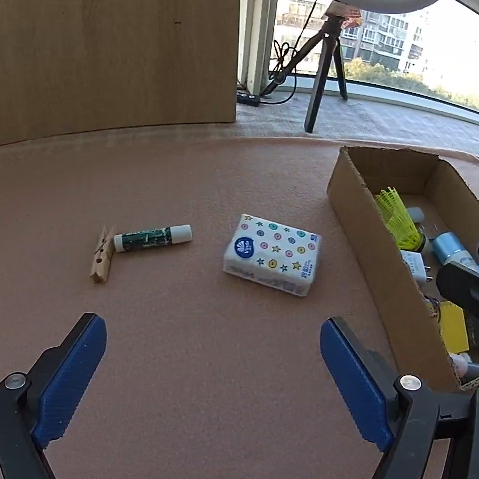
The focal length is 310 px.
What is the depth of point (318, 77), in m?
0.408
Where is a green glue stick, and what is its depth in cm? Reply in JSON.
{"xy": [176, 234], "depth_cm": 27.6}
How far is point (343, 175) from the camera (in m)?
0.288
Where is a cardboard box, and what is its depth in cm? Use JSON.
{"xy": [427, 182], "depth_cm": 33.4}
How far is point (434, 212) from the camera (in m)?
0.321
